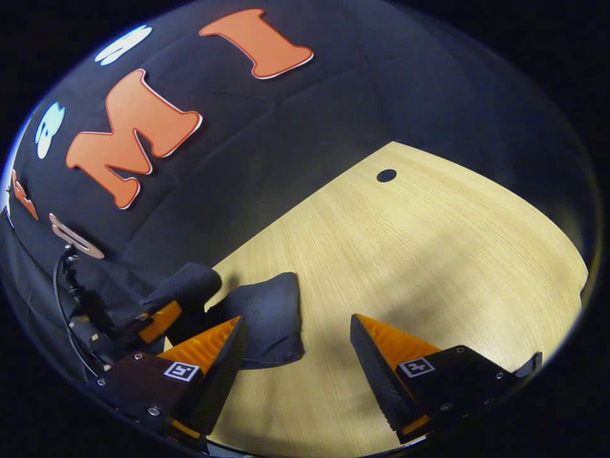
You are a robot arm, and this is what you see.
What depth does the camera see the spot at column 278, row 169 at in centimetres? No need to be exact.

43 cm

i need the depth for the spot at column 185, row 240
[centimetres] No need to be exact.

49 cm

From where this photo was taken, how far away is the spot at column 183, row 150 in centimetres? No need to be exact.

35 cm

